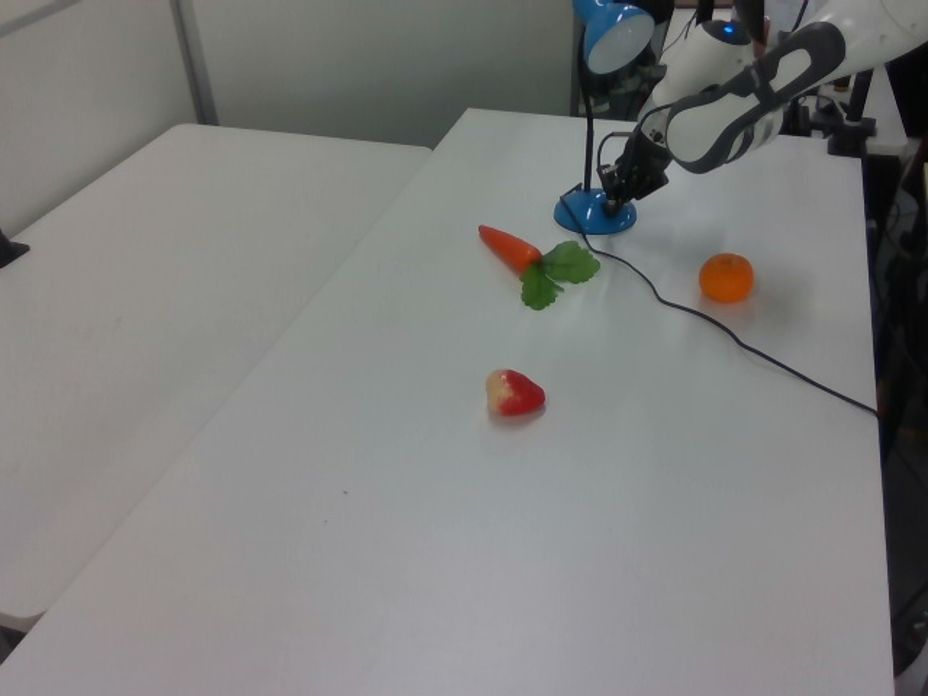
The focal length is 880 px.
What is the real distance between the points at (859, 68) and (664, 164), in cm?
34.3
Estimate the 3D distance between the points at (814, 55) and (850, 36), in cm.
4.1
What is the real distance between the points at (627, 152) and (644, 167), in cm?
3.5
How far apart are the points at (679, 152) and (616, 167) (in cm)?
21.0
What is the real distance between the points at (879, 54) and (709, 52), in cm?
22.6
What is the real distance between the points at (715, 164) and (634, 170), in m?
0.230
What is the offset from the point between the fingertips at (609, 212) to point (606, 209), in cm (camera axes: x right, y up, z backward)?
-0.8, 0.2, 2.0
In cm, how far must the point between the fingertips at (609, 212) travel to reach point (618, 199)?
4.7
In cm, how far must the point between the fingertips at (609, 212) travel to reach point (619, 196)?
5.3
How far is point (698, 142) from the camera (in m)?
1.116
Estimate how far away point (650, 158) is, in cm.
130.2
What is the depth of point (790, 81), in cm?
102.6
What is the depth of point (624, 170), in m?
1.343
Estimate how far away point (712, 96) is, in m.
1.096
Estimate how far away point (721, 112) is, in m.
1.090
